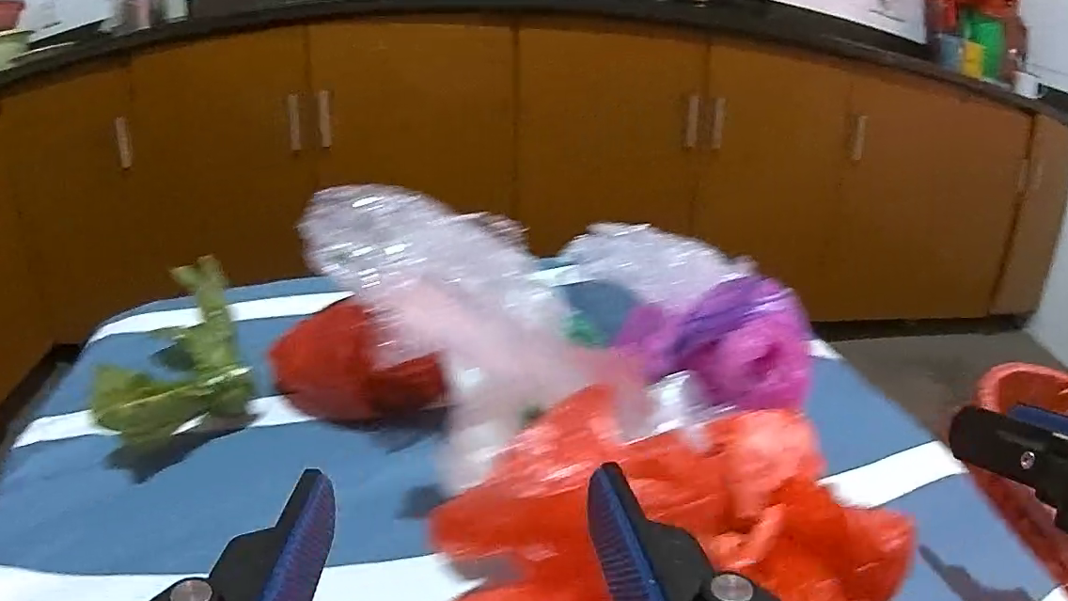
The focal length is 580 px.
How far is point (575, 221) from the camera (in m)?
1.134
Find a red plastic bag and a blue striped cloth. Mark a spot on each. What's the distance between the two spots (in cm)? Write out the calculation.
Red plastic bag: pixel (325, 369), depth: about 29.6 cm
Blue striped cloth: pixel (80, 529), depth: about 23.5 cm
Offset in the image plane: about 14.7 cm
Depth offset = 29.6 - 23.5 = 6.1 cm
Straight-line distance = sqrt(offset in the image plane^2 + depth offset^2) = sqrt(14.7^2 + 6.1^2) = 15.9 cm
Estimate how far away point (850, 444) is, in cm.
28.2
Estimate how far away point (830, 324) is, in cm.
138.5
